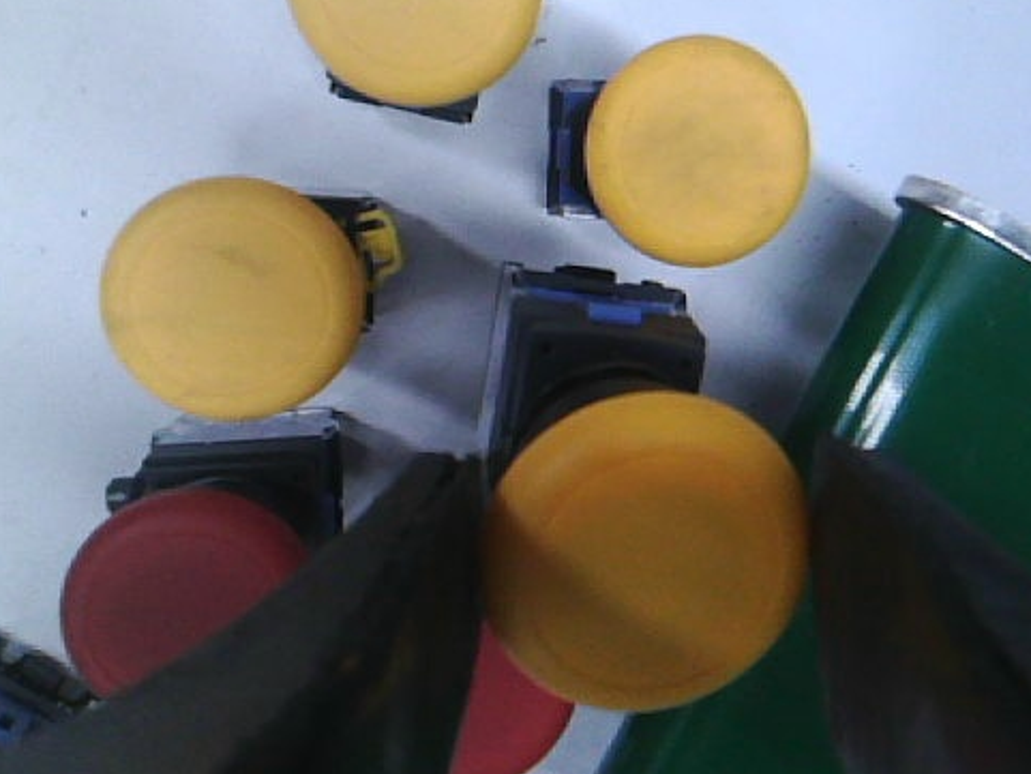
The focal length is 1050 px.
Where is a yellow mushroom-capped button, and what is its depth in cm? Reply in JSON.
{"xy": [234, 284], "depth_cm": 16.2}
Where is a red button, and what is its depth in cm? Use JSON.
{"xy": [181, 562], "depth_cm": 16.6}
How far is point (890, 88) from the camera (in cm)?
25.9
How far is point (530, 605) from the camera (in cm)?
11.7
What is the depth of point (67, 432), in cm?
23.1
